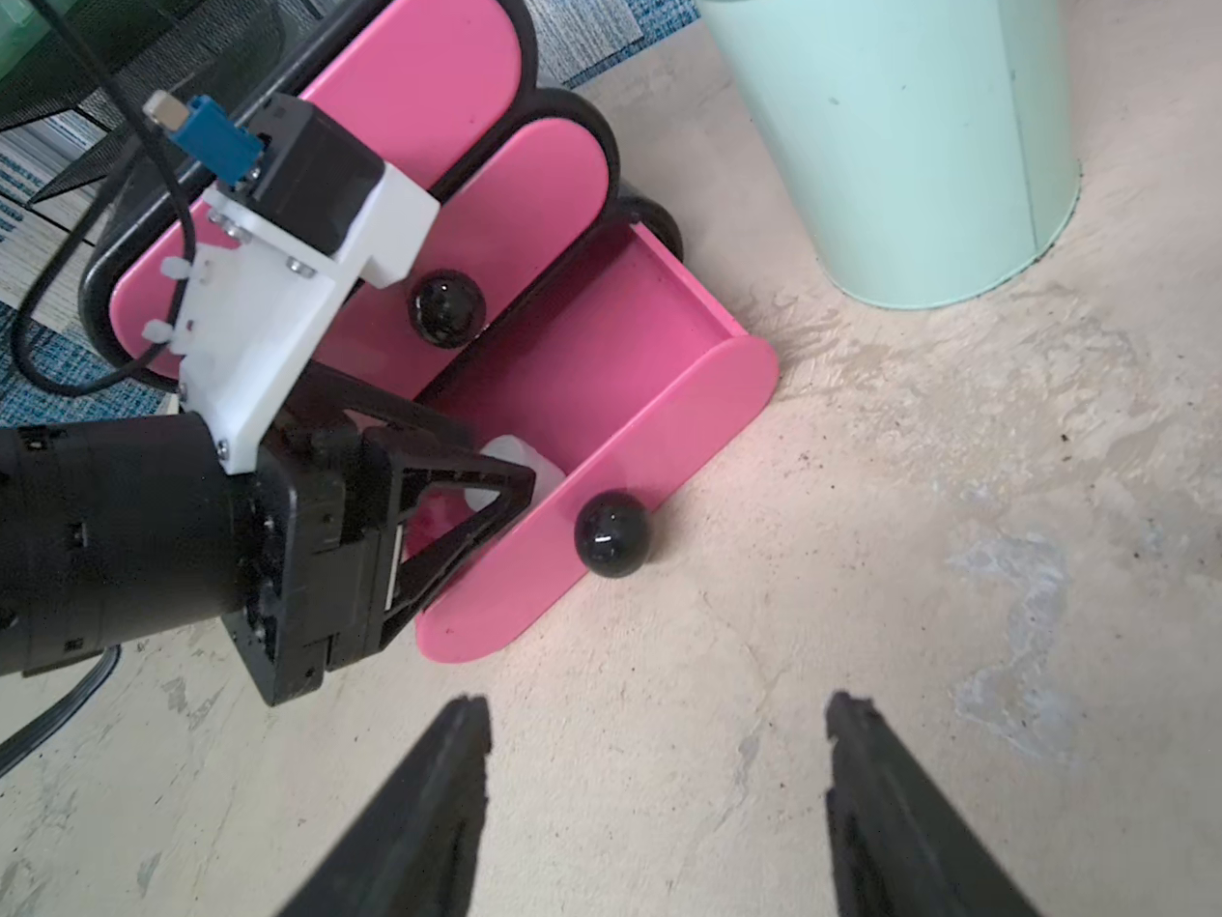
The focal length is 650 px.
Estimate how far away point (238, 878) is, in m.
0.299
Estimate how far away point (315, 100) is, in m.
0.224
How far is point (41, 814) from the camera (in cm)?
41.5
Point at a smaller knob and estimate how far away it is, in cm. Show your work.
Position in the image: (444, 300)
Endpoints: (409, 309), (485, 309)
Size in pixels = 485 - 409 = 76 px
Physical size ≈ 3.0 cm
Depth = focal length · physical size / size in pixels = 650 · 3.0 / 76 = 25.7 cm
